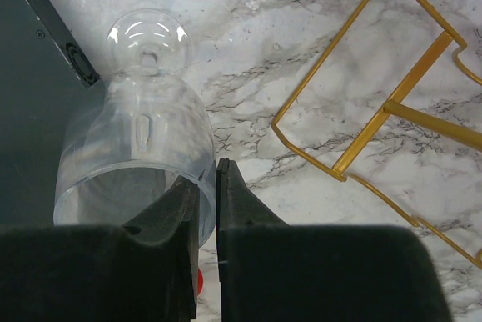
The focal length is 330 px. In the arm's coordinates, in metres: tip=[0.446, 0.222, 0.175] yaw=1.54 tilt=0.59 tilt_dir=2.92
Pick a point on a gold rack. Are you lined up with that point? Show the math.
Gold rack: pixel (469, 138)
Where the gripper would land: (200, 96)
Gap right in the picture ~ 0.157 m
Gap up in the picture ~ -0.005 m
Picture right, in the arm's axes = (cos(yaw), sin(yaw)) = (cos(1.54), sin(1.54)) = (0.031, 1.000)
Picture up, in the arm's axes = (-sin(yaw), cos(yaw)) = (-1.000, 0.031)
Move = gap right * picture right + gap up * picture up = 0.157 * (0.031, 1.000) + (-0.005) * (-1.000, 0.031) = (0.010, 0.157) m
New position = tip + move = (0.446, 0.222) + (0.010, 0.157) = (0.456, 0.379) m
Length of the move = sqrt(0.010**2 + 0.157**2) = 0.157 m
Lined up (within 0.02 m)? 0.157 >= 0.02, so no
